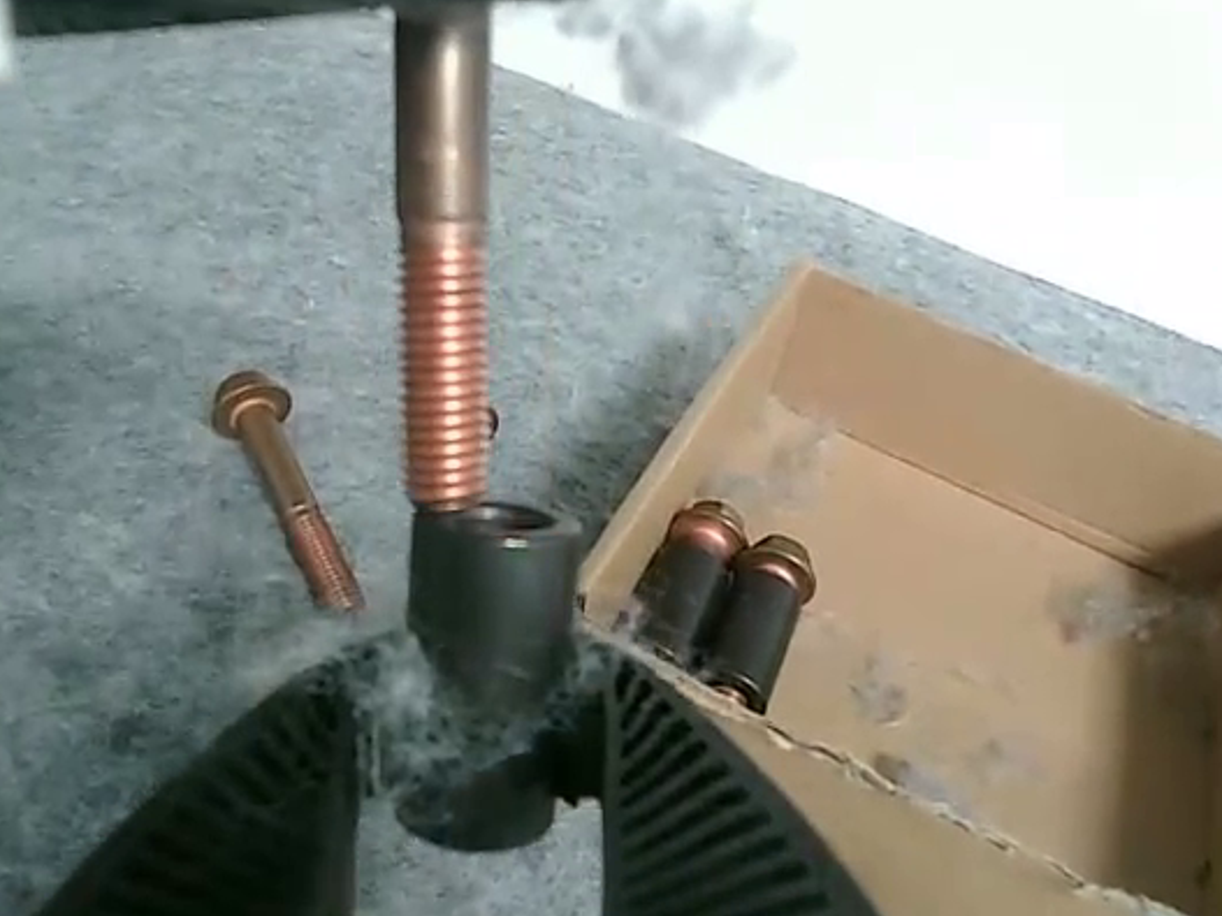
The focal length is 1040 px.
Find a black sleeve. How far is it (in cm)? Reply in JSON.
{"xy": [492, 594], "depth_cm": 10.5}
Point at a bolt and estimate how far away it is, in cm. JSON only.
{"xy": [444, 342], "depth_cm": 11.2}
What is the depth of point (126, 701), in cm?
21.6
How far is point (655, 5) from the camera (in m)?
0.463
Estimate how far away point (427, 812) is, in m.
0.109
